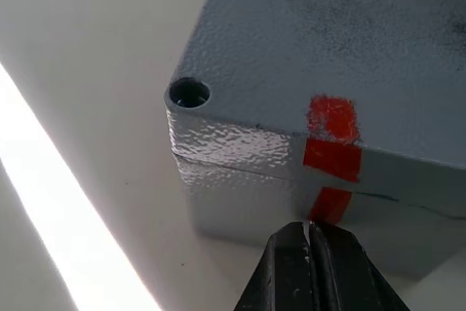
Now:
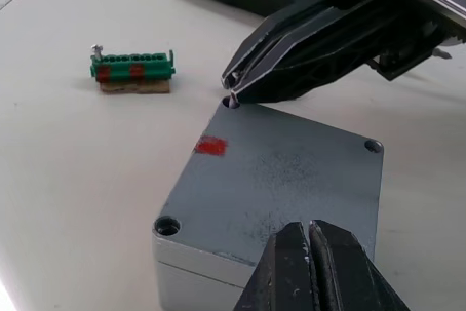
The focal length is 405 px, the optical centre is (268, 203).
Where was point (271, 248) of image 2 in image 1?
on the gripper
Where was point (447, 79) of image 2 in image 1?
out of view
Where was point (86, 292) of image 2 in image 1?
[165, 166]
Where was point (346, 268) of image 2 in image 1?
on the gripper
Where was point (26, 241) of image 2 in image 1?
[88, 107]
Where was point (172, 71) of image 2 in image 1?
out of view
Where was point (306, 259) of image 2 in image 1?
on the gripper
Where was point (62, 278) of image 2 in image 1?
[134, 150]
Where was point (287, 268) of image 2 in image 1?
on the gripper
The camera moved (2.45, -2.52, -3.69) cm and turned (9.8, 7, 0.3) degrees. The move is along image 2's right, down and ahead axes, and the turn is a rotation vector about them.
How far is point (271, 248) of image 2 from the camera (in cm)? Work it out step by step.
Same point in image 1: it moves with the camera, so can't triangulate
Depth ≈ 8.0 cm
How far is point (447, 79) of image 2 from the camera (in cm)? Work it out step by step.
Same point in image 1: out of view, so can't triangulate
Depth ≈ 31.3 cm
